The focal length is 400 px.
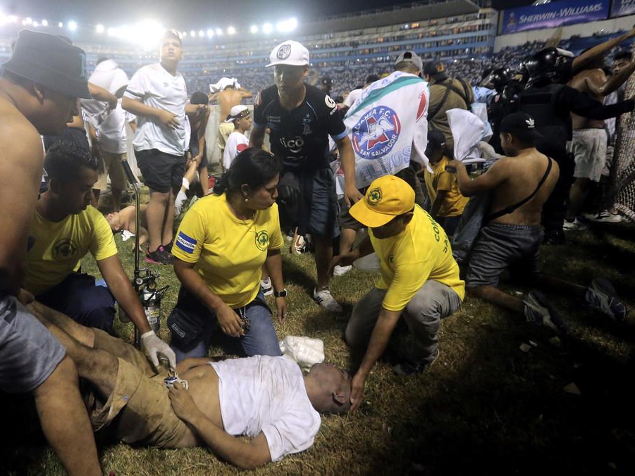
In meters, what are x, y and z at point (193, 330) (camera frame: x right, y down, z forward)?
(-0.91, 0.68, 2.84)

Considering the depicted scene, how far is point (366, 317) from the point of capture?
3.14 meters

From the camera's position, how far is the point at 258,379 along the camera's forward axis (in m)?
2.36

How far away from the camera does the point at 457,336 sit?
3528 mm

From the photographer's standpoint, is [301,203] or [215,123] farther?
[215,123]

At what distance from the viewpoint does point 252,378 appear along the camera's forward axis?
235 centimetres

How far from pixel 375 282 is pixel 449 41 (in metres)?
42.2

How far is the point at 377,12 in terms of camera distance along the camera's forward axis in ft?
140

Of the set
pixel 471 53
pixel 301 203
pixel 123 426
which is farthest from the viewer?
pixel 471 53

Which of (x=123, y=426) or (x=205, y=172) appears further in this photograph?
(x=205, y=172)

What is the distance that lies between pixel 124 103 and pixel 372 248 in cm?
346

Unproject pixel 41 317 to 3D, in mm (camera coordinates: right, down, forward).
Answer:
(-1422, 412, 1922)

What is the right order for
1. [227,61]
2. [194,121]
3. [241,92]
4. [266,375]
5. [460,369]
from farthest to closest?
[227,61]
[241,92]
[194,121]
[460,369]
[266,375]

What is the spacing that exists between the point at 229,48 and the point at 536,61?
53.8 m

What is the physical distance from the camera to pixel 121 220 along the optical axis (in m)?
5.38

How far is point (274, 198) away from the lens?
8.56ft

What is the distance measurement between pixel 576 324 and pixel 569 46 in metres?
36.0

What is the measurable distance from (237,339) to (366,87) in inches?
121

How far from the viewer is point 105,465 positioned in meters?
2.10

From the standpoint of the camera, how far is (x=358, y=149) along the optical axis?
168 inches

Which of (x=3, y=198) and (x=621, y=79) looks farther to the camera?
(x=621, y=79)

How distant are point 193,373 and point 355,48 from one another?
48.2 metres

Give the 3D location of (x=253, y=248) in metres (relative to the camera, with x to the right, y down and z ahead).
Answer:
(-0.45, 0.08, 2.71)
